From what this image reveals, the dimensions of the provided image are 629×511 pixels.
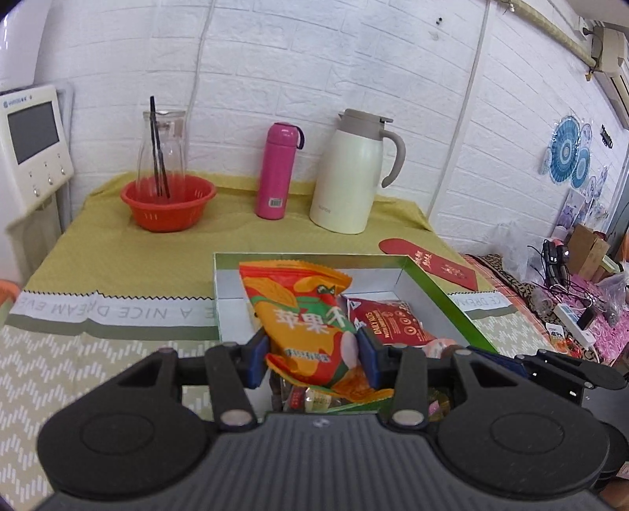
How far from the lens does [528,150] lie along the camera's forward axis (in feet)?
2.65

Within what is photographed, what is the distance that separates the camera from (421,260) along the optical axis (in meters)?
0.59

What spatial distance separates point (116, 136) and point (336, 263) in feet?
1.75

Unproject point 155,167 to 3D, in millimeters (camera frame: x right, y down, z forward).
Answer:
(-289, -161, 424)

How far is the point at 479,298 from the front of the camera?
0.51 meters

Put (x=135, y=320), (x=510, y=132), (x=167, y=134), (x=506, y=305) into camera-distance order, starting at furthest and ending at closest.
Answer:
(x=510, y=132)
(x=506, y=305)
(x=167, y=134)
(x=135, y=320)

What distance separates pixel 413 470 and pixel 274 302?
117mm

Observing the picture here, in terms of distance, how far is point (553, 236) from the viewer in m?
1.13

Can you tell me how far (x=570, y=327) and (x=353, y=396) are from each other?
89.2 cm

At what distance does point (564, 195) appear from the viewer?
3.303 ft

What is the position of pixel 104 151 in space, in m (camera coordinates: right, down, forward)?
(-0.474, -0.238, 0.467)

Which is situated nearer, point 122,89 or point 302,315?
point 302,315

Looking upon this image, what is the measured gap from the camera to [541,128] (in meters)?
0.77

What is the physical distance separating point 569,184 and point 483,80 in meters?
0.81

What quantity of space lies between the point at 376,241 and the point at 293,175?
239 millimetres

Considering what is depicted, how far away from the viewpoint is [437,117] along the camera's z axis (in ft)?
2.17

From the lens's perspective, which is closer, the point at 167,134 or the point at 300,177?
the point at 167,134

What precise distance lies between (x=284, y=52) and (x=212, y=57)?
0.483 ft

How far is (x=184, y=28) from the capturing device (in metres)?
0.39

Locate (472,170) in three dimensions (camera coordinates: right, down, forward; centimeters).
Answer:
(45.3, -27.8, 78.2)

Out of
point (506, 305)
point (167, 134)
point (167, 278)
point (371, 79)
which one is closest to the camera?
point (167, 278)

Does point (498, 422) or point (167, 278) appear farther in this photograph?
point (167, 278)

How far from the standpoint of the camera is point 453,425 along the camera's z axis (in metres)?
0.05
